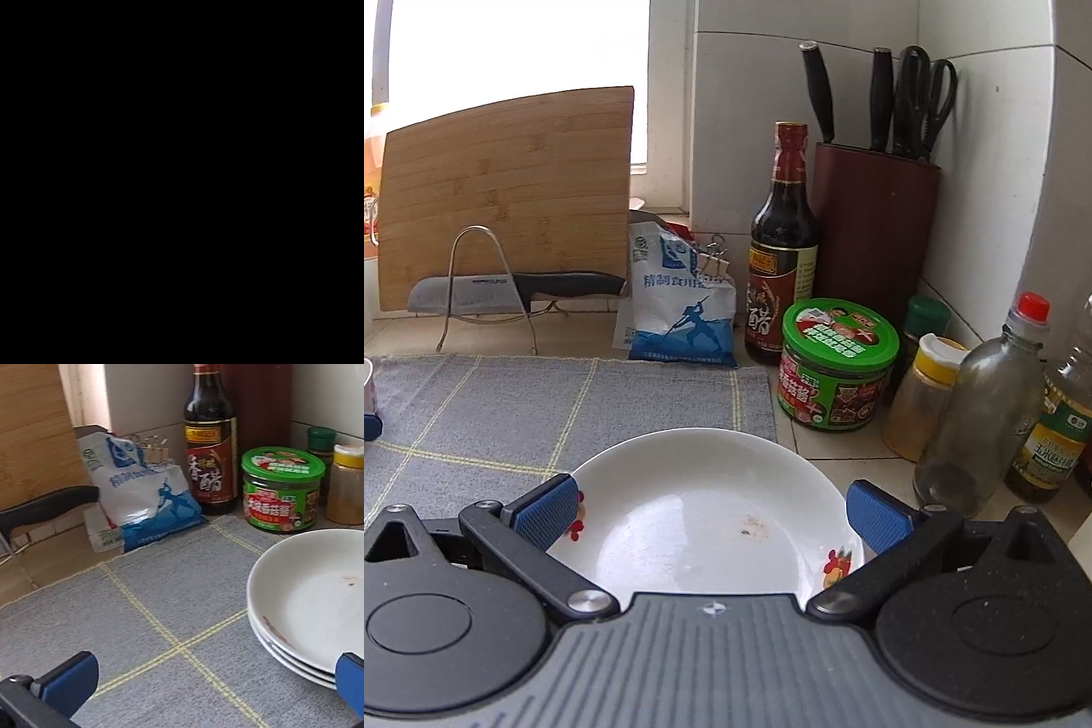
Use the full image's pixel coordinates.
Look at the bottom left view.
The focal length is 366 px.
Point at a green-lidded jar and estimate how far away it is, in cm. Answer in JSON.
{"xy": [281, 489], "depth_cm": 41.1}
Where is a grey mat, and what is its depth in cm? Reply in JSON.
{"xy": [143, 632], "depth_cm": 31.1}
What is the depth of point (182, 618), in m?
0.32
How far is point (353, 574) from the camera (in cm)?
33.1
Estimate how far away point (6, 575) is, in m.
0.39
